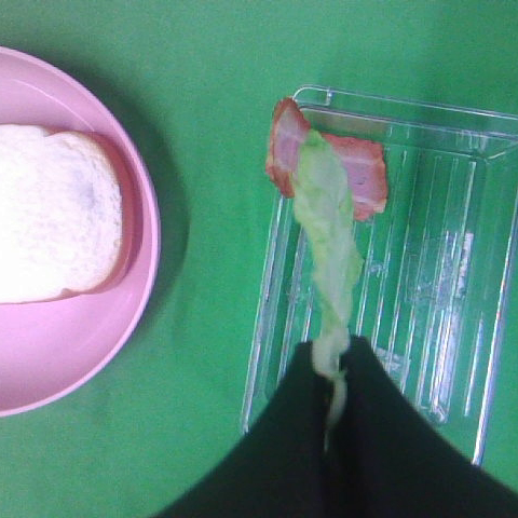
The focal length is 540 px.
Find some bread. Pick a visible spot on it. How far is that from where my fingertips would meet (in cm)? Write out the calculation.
Where the fingertips would meet: pixel (322, 380), depth ≈ 12.0 cm
Bread: pixel (49, 196), depth ≈ 30.3 cm
Forward = object depth − fingertip depth = 30.3 − 12.0 = 18.3 cm
Right of the fingertips ≈ -15.2 cm
Down from the fingertips ≈ -5.5 cm
Distance = √(forward² + right² + down²) = √(18.3² + (-15.2)² + (-5.5)²) = 24.4 cm
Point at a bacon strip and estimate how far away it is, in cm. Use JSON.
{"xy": [360, 155], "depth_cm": 33.0}
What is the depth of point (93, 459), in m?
0.342
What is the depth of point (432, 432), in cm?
8.1
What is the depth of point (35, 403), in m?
0.308
